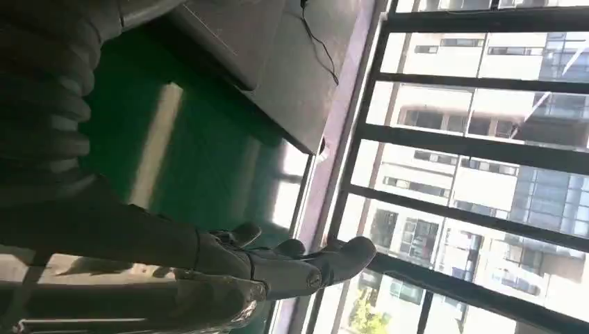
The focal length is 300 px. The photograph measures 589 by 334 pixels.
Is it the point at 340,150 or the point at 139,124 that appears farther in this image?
the point at 340,150

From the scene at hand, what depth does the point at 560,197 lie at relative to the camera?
217.8 cm

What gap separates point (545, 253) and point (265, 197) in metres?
2.463

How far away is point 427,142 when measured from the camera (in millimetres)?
2666

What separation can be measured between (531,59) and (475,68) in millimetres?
399

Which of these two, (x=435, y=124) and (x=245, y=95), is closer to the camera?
(x=245, y=95)

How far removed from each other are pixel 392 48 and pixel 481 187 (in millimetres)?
1526

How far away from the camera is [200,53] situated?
0.351m

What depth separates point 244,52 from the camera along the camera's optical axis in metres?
0.391

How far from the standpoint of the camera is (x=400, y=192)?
2683 millimetres

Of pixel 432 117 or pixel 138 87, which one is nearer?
pixel 138 87

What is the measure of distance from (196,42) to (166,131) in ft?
0.359

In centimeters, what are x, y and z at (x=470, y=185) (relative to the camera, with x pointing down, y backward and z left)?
(13.4, -245.3, -144.3)

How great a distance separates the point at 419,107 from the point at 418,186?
2.391 feet

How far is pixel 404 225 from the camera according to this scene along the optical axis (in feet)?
8.519

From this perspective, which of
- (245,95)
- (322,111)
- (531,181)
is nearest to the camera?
(245,95)

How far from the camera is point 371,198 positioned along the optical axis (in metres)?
2.762

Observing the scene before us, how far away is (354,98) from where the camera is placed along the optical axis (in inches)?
106.06

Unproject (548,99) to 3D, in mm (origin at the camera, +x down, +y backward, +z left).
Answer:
(-547, -2325, -1982)

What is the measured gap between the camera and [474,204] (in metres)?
2.409

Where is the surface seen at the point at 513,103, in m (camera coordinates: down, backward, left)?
(-0.536, -2.425, -1.782)

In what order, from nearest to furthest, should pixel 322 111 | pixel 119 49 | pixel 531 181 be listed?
pixel 119 49 < pixel 322 111 < pixel 531 181

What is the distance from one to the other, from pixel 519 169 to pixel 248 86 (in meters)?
2.643
